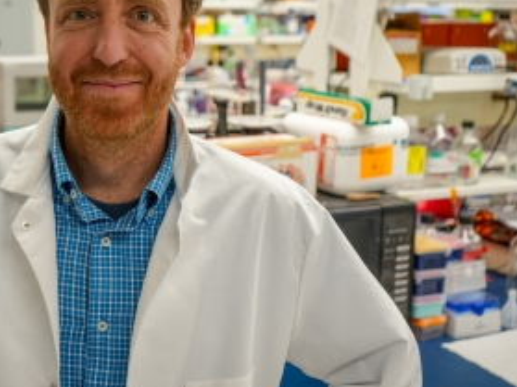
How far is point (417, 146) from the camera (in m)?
2.273
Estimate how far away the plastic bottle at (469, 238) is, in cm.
227.0
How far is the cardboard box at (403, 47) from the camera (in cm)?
233.4
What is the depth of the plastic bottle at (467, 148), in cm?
240.0
